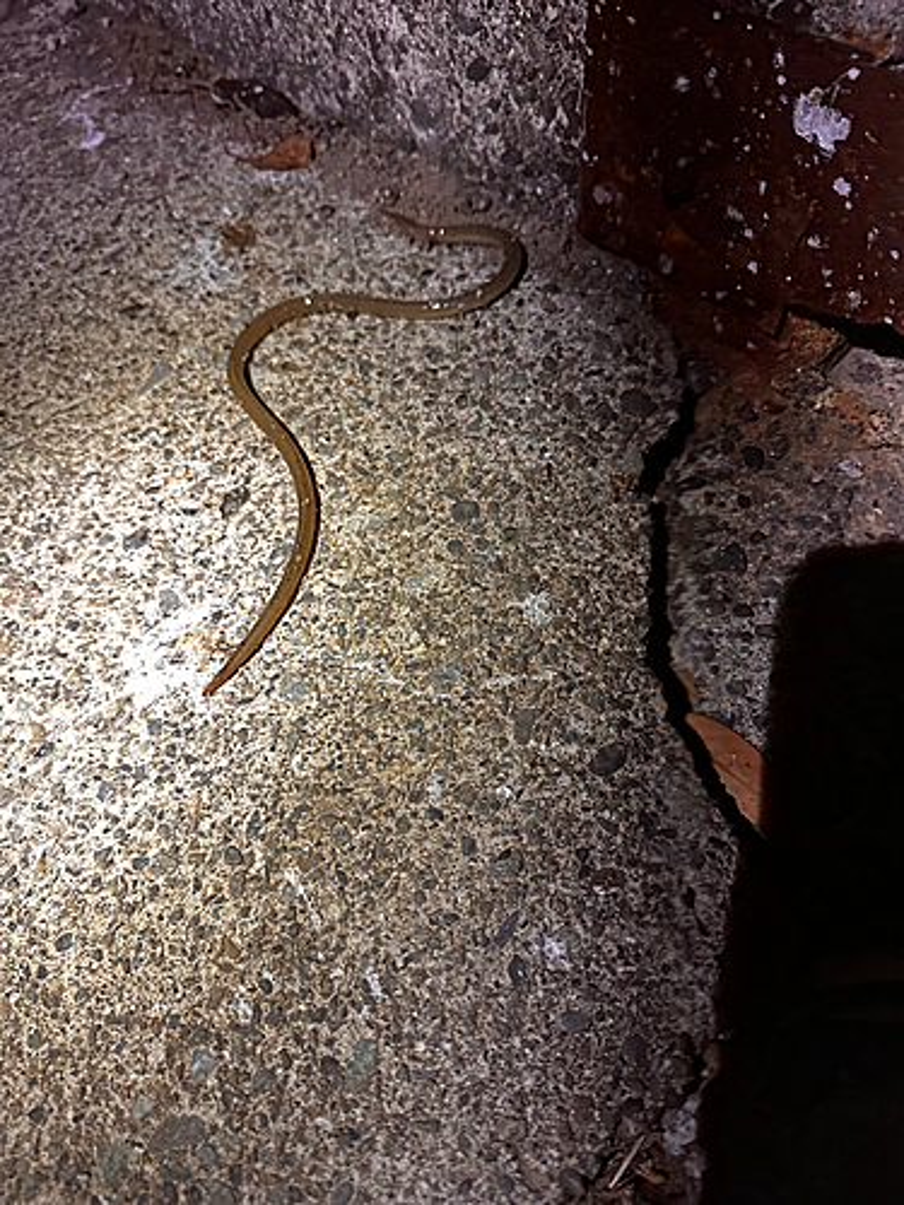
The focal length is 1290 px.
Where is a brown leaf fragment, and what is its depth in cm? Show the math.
Position in the image: (734, 765)
Edges: (695, 712), (762, 820)
Span in pixels = √((762 - 695)² + (820 - 712)²) = 127 px
True span ≈ 2.8 cm
Distance from the camera = focal length · true span / span in pixels = 1290 · 2.8 / 127 = 28.4 cm
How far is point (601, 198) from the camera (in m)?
0.345
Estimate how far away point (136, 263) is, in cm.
36.2
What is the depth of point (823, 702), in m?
0.286
